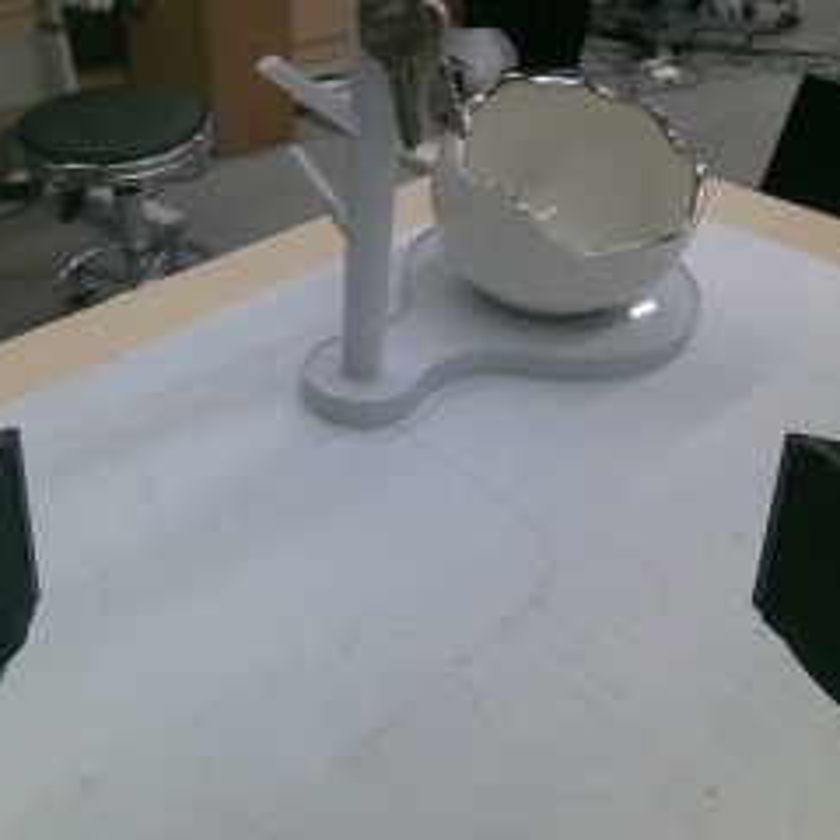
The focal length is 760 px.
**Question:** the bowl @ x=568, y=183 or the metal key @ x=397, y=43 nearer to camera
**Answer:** I'd say the metal key.

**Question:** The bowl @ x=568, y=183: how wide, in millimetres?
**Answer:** 124 millimetres, roughly.

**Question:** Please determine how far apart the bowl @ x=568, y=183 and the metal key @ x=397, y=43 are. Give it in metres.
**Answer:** Close to 0.208 metres.

